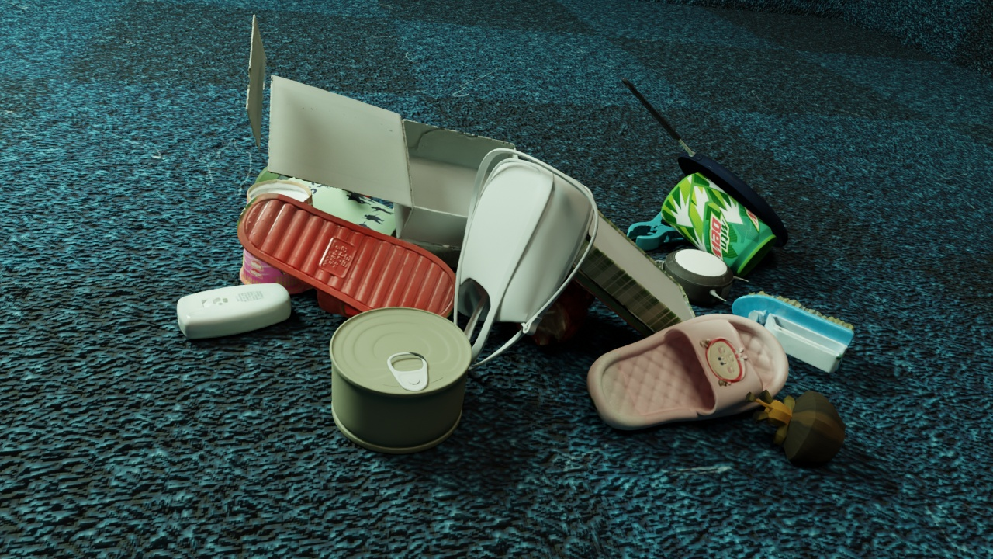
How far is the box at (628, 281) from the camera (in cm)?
78.8
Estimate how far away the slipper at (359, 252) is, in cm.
78.2
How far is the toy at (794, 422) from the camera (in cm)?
69.5
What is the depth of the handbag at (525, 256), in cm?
71.3
